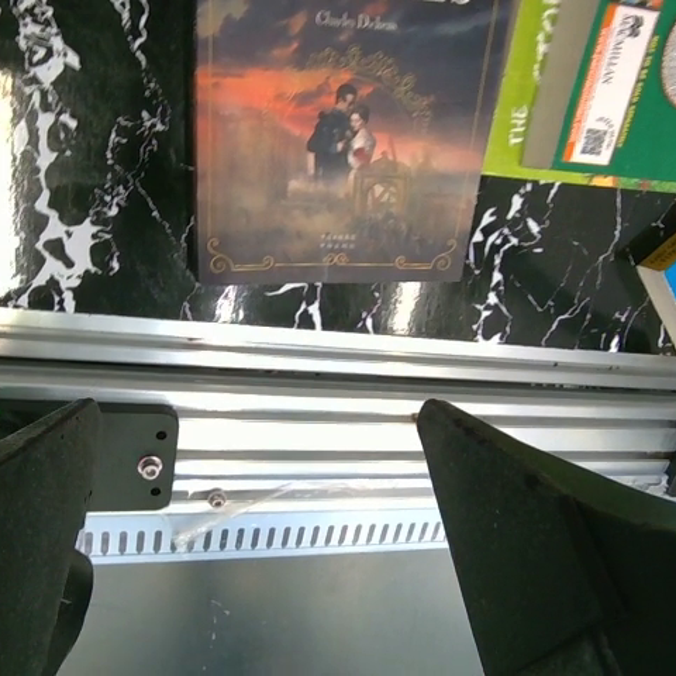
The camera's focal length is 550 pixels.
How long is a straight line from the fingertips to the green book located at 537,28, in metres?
0.241 m.
